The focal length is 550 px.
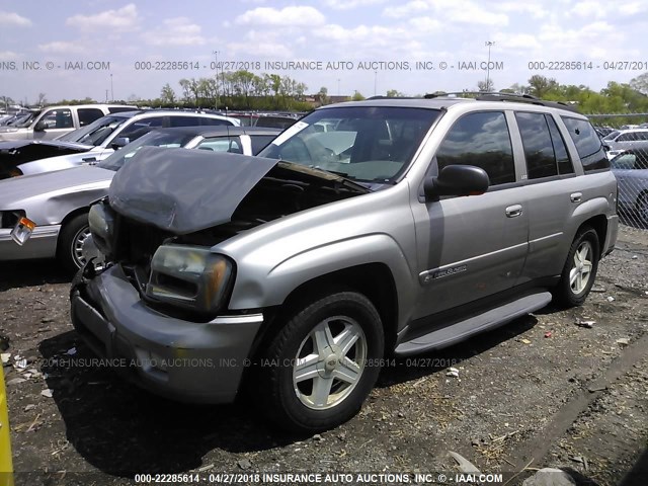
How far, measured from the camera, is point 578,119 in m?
5.28

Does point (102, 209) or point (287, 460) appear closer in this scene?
point (287, 460)

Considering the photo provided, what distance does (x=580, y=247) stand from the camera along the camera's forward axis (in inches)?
204

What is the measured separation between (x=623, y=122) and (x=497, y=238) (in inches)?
1092

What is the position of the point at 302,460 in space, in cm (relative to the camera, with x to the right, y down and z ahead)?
(-11, 112, 286)

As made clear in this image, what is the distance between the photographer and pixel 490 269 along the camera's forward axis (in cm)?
394

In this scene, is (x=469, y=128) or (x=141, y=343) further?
(x=469, y=128)

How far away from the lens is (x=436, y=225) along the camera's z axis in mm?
3465

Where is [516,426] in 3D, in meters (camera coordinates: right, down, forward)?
(1.14, 1.09, 3.27)

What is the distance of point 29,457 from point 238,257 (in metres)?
1.53

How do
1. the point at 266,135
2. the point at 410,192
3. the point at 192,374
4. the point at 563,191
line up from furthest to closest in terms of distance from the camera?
the point at 266,135
the point at 563,191
the point at 410,192
the point at 192,374

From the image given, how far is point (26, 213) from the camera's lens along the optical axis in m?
5.22

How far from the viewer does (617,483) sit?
282 cm

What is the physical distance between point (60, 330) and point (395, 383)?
2711 millimetres

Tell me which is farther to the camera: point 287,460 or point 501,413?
point 501,413

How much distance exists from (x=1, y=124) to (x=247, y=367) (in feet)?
86.2

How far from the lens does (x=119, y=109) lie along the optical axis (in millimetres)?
15266

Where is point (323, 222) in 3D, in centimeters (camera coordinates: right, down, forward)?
(0, -11, 295)

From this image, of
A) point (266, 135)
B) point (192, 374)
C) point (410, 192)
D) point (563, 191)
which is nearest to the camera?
point (192, 374)

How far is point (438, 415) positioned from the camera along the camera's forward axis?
3340 millimetres

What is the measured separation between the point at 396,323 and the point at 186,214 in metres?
1.42

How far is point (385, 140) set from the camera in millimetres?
3816

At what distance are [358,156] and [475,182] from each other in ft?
2.95
